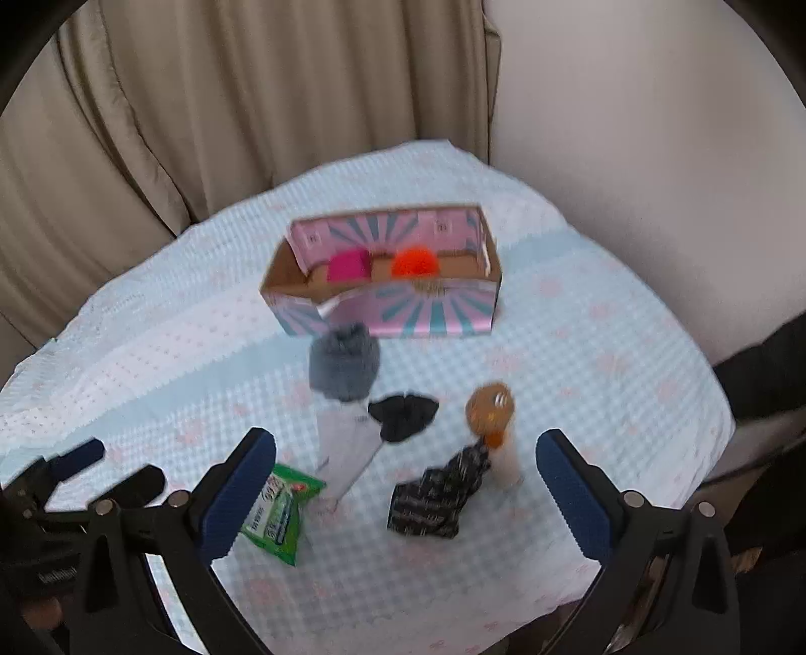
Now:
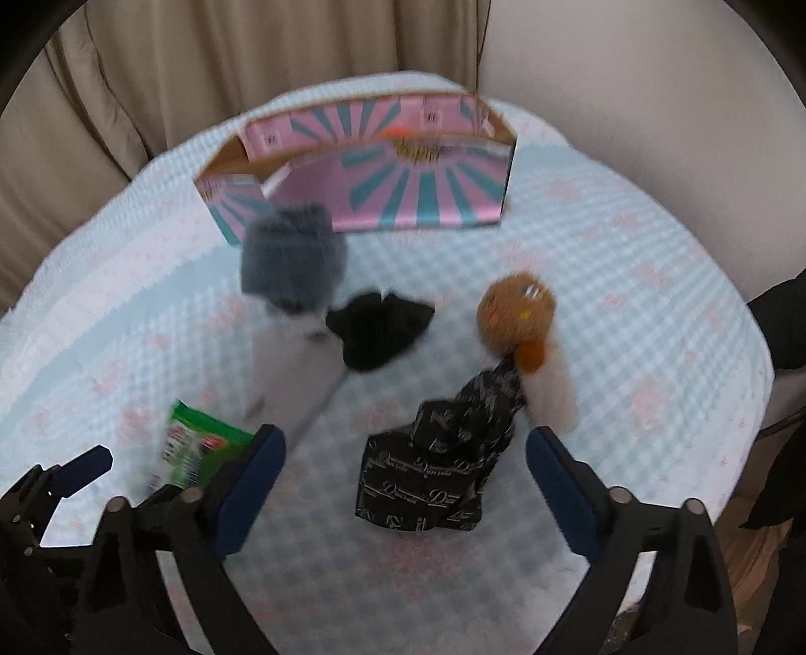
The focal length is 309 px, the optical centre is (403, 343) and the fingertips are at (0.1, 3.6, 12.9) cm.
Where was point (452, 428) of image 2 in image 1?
[441, 483]
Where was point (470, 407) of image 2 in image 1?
[451, 473]
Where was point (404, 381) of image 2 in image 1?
[418, 450]
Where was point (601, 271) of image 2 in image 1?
[564, 367]
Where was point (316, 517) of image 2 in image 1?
[363, 530]
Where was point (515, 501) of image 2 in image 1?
[479, 524]
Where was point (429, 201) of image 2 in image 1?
[438, 318]
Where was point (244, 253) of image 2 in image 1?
[311, 362]
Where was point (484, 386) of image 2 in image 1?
[462, 459]
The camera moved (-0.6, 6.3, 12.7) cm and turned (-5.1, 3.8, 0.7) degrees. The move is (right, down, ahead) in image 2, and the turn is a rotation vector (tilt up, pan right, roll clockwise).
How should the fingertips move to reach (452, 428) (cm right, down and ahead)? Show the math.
Match in image 1: (441, 483)
Lens distortion: small
Corrected for the turn = (441, 483) rotated by (5.1, -3.8, -0.7) degrees = (421, 450)
Disparity in x = 421 - 452 = -31 px
Pixels from centre = 421 - 403 = 18 px
Depth = (focal length * move right - pixels from centre * move ahead) / disparity = (309 * (-0.6) - 18 * 12.7) / (-31) = (-185.4 - 228.6) / (-31) = -414 / (-31) = 13.4 cm
Right of the camera = (x - centre x) * depth / focal length = (452 - 403) * 13.4 / 309 = 2.1 cm
Down from the camera = (y - centre y) * depth / focal length = (428 - 343) * 13.4 / 309 = 3.7 cm
Offset = (right, down, depth) - fingertips = (2.1, 3.7, 13.4) - (0.1, 3.6, 12.9) = (2.0, 0.1, 0.5) cm
Between the fingers? maybe
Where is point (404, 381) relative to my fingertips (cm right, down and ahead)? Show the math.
Match in image 1: (418, 450)
Lens distortion: too large to triangulate
Estimated depth ~ 20.5 cm
Right of the camera = (x - centre x) * depth / focal length = (404 - 403) * 20.5 / 309 = 0.1 cm
Down from the camera = (y - centre y) * depth / focal length = (381 - 343) * 20.5 / 309 = 2.5 cm
Offset = (right, down, depth) - fingertips = (0.1, 2.5, 20.5) - (0.1, 3.6, 12.9) = (0.0, -1.1, 7.6) cm
Between the fingers? no
